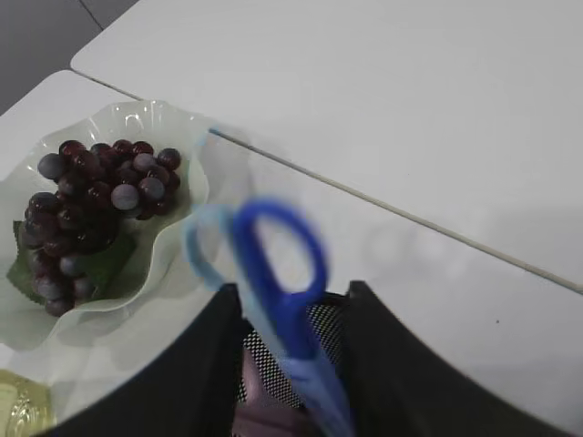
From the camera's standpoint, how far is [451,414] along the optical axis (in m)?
0.06

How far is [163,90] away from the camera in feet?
1.67

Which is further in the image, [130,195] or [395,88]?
[395,88]

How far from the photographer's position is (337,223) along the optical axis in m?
0.32

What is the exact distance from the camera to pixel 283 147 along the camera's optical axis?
1.259 ft

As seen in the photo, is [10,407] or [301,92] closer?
[10,407]

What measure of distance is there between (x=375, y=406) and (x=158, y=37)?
1.961 ft

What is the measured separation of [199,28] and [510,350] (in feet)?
1.65

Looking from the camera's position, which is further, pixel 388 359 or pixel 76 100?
pixel 76 100

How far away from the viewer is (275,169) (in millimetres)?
371

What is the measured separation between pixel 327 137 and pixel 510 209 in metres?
0.15

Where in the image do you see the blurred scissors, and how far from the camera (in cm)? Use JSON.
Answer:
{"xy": [278, 263], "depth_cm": 31.4}

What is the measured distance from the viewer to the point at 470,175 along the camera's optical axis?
304 millimetres

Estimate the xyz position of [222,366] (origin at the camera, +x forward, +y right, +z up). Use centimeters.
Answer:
(9.2, -1.5, -3.4)

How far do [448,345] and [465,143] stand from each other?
0.484ft

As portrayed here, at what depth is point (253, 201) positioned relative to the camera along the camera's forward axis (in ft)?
1.17

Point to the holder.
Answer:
[272,369]

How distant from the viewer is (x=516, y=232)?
0.885 feet

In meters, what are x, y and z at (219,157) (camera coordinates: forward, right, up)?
(0.405, -0.067, 0.040)
